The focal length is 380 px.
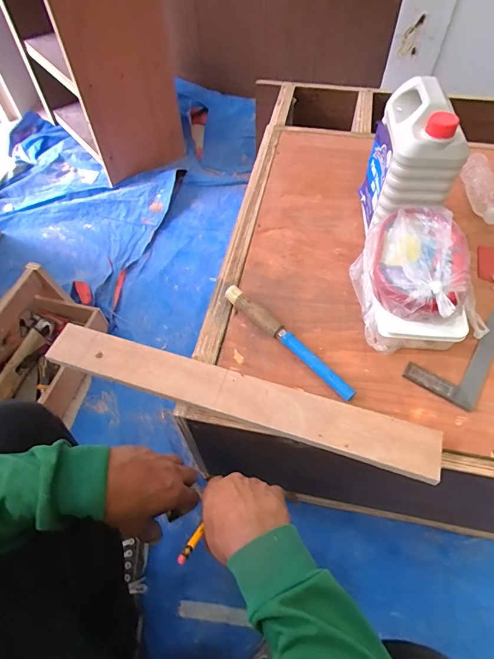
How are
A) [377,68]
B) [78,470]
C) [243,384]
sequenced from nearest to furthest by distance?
[78,470]
[243,384]
[377,68]

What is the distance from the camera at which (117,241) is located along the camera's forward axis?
1.22 m

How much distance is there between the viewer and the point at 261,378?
0.57 m

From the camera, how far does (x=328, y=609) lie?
300mm

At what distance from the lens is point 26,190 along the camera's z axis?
133.5cm

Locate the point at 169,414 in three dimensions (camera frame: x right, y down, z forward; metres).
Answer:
(-0.182, 0.200, 0.896)

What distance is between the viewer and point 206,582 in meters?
0.71

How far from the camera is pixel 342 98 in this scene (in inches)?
42.04

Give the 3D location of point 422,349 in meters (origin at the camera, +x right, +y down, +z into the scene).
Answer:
(0.272, 0.031, 0.591)

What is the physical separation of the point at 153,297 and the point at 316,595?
90.5cm

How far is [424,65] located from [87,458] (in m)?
1.74

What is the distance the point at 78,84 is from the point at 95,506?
3.760ft

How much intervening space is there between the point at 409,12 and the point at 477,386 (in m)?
1.37

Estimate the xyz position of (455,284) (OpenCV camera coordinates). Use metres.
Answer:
(0.287, -0.061, 0.522)

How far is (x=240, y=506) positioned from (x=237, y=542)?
1.37 inches

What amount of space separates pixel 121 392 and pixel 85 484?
0.58 metres

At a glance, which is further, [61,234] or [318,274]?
[61,234]

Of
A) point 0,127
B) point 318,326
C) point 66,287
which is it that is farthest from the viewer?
point 0,127

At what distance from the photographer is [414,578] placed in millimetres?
707

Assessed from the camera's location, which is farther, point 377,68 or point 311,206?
point 377,68

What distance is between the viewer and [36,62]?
4.309 ft

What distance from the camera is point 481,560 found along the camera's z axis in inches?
28.17

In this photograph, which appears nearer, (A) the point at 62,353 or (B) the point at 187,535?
(A) the point at 62,353
